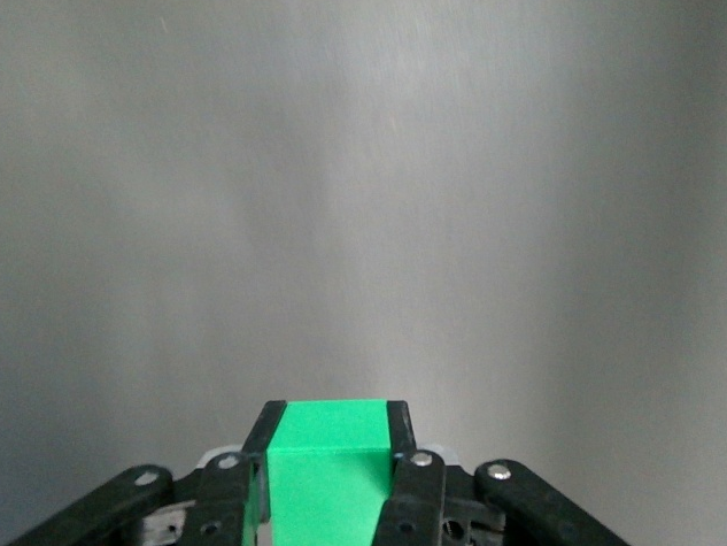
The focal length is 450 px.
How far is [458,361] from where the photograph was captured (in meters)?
0.288

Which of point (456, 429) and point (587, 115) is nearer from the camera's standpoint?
point (587, 115)

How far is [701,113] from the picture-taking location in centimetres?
26.3

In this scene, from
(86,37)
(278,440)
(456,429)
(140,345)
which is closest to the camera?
(278,440)

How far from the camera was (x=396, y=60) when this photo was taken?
25.0cm

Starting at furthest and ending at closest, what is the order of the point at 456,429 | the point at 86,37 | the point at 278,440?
the point at 456,429 > the point at 86,37 > the point at 278,440

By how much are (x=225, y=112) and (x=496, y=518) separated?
0.237 metres

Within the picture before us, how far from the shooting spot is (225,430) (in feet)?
0.951

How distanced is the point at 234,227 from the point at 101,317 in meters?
0.101

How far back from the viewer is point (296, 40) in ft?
0.808

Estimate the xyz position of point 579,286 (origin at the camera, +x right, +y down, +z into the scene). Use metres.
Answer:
(0.137, 0.009, 0.281)

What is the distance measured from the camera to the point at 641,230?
27.6cm

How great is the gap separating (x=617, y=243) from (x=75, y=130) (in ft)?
1.077

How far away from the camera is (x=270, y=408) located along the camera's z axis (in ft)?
0.493

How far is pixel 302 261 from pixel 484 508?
0.190 metres

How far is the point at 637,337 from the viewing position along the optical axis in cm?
29.0

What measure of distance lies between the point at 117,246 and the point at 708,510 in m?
0.442

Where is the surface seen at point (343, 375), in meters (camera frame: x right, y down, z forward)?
(-0.013, 0.066, 0.286)

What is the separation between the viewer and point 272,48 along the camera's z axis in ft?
0.808

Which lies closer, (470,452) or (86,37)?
(86,37)

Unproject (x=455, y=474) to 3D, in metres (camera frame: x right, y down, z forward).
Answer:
(0.025, 0.054, 0.118)

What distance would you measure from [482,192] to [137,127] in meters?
0.203

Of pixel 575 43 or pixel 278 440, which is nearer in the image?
pixel 278 440
